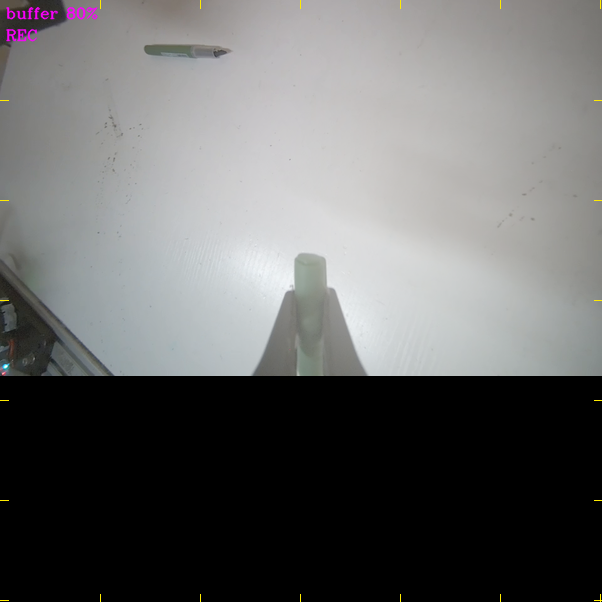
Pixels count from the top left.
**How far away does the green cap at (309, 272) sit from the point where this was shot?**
81 millimeters

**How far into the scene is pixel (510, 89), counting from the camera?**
154 millimeters

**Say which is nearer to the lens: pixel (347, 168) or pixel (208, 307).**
pixel (347, 168)

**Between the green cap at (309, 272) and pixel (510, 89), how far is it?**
190 millimeters

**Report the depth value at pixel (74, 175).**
300 millimeters

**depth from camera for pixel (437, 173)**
165 millimeters

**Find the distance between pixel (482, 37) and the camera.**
161 millimeters

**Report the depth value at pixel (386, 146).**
177 millimeters

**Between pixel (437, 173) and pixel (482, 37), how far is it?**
103 millimeters

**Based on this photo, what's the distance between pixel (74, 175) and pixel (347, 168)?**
386 millimeters

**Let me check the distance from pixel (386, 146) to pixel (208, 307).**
233 millimeters

